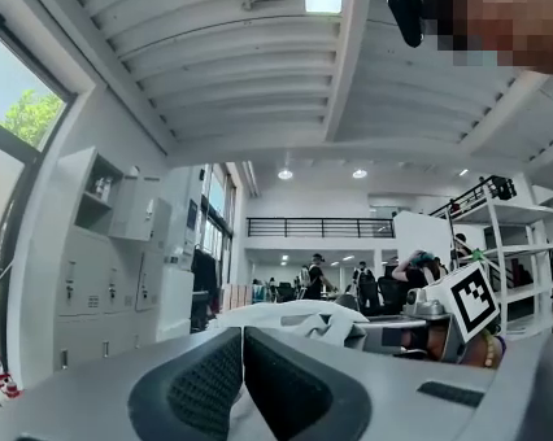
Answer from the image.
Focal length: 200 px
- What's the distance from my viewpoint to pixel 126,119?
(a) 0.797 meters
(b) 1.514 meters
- (b)
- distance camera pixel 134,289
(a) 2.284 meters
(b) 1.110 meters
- (b)
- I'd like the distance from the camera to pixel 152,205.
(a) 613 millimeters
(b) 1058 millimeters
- (b)
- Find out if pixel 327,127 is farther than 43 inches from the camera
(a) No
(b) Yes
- (b)
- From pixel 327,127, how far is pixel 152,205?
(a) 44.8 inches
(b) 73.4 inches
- (b)
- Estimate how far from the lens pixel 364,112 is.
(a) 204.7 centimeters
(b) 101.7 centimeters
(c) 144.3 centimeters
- (a)
